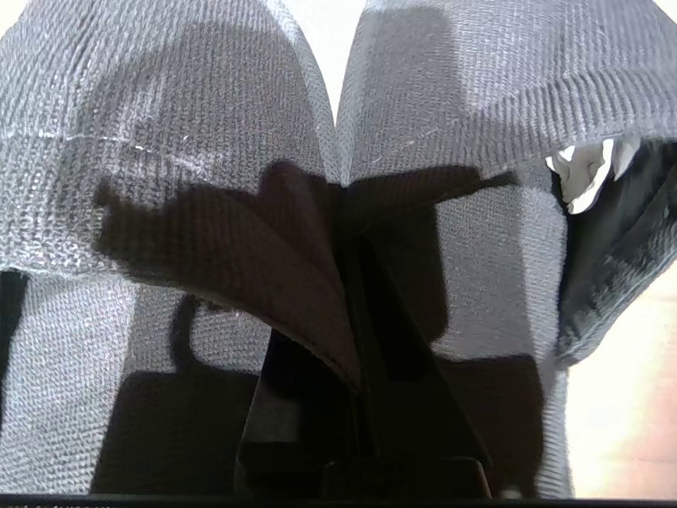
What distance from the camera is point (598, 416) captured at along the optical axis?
0.57 meters

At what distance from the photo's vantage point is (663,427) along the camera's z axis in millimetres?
587

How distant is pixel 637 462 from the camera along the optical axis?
610mm

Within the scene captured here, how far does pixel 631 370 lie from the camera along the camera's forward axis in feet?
1.78

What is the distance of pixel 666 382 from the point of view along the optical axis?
0.56 m

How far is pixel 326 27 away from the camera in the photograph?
38.6 centimetres

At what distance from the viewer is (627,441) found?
0.59 meters

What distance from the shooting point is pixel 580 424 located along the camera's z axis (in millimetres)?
577

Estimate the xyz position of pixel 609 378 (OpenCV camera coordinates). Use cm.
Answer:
(30.7, 14.2, 54.7)

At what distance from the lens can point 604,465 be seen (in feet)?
2.01

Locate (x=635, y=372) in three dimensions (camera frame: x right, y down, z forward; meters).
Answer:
(0.334, 0.134, 0.546)
